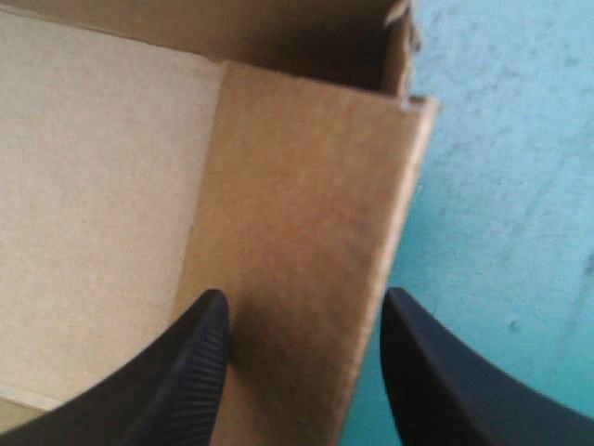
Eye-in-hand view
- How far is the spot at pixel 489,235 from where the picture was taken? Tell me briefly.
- Maybe 182 mm.
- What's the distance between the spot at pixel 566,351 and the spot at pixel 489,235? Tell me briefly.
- Straight line: 57 mm.
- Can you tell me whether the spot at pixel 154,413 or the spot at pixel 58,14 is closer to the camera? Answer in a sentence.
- The spot at pixel 154,413 sits closer.
